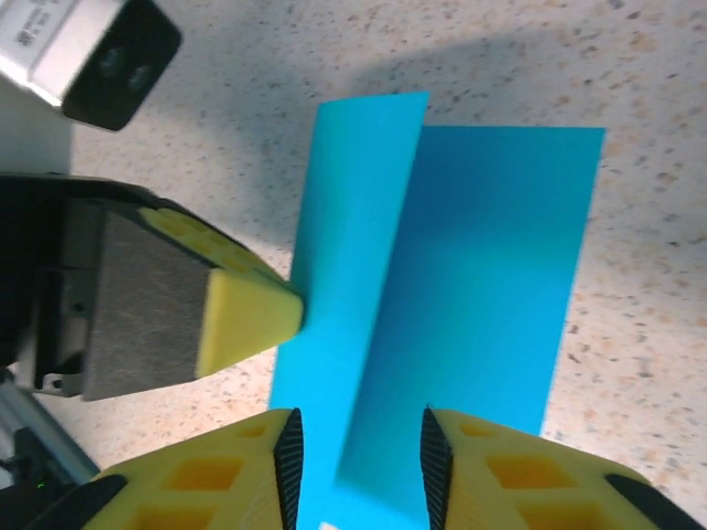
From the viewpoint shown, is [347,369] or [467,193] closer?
[347,369]

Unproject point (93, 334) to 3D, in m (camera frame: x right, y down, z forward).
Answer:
(-0.075, 0.019, 0.123)

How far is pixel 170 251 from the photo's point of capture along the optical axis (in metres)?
0.121

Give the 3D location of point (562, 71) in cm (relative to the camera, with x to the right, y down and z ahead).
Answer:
(7.3, -7.0, 15.0)

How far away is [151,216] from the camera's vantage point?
13.5cm

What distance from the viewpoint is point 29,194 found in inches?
4.54

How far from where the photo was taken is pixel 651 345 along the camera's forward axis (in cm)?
13.7

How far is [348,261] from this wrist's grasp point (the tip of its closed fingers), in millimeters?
60

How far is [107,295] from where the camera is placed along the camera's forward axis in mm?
121

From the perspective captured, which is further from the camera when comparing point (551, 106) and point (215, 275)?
point (551, 106)

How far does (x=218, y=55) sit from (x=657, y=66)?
228mm

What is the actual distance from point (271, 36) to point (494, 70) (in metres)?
0.131

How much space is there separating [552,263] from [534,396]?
0.050 meters

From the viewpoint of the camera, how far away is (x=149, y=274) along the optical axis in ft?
0.399

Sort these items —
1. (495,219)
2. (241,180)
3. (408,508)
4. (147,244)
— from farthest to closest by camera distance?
(241,180) > (408,508) > (495,219) > (147,244)

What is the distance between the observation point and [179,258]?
12.2cm

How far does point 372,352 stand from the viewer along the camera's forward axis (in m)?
0.199

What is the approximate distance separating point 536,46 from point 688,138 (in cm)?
6.0

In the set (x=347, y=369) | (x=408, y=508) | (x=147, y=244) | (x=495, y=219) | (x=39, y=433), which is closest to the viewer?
(x=147, y=244)

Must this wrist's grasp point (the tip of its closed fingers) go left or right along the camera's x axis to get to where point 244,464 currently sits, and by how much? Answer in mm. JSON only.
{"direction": "left", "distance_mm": 19}

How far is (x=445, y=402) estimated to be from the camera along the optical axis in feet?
0.587

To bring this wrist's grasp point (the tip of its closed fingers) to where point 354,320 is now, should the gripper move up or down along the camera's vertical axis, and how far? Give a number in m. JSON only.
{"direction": "up", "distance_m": 0.018}

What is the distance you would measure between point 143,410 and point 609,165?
33.3 cm

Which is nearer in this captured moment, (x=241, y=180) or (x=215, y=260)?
(x=215, y=260)

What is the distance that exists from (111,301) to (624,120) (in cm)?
16.9

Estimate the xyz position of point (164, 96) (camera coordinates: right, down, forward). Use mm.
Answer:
(-132, -119, 296)

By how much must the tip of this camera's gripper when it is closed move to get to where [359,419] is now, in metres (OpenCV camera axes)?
(0.001, 0.036, 0.111)
